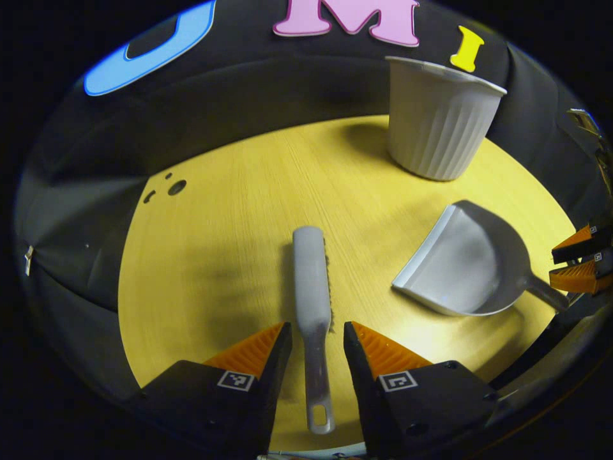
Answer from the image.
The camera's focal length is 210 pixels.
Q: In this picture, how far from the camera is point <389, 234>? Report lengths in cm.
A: 26.3
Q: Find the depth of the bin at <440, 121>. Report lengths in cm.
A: 19.8
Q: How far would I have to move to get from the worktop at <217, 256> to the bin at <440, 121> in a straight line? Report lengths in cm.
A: 38.1
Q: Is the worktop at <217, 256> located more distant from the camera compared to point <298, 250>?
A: yes
